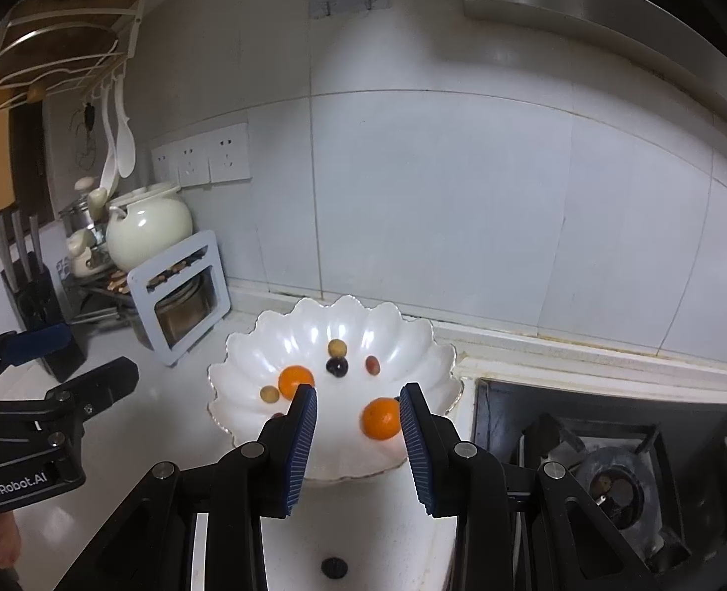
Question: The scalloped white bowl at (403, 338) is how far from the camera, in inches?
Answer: Depth: 16.3 inches.

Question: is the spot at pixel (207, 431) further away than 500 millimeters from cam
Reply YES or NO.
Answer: NO

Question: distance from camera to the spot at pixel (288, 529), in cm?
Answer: Maybe 21.9 centimeters.

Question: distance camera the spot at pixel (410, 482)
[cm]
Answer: I'd estimate 26.8 centimeters.

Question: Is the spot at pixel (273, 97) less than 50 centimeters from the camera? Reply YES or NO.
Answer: YES

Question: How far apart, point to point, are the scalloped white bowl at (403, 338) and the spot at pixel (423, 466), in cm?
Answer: Estimated: 33.9 centimeters.

